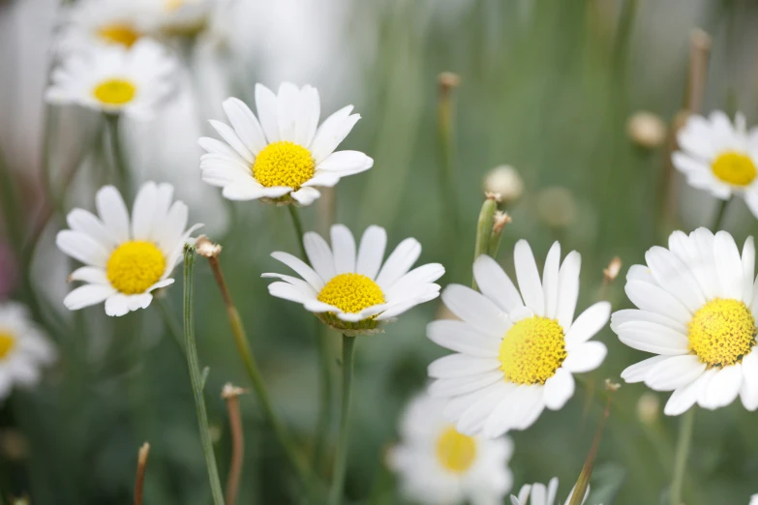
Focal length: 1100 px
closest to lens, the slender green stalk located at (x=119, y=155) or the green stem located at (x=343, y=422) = the green stem
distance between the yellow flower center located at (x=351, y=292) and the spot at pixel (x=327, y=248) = 1.3 centimeters
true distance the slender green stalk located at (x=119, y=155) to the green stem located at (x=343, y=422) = 9.4 centimeters
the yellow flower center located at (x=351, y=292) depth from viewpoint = 21.4 centimeters
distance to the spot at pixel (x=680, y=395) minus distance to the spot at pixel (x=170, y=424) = -12.6 centimeters
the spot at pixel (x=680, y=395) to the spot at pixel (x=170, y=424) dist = 17.3 centimeters
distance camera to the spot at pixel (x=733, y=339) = 20.5 centimeters
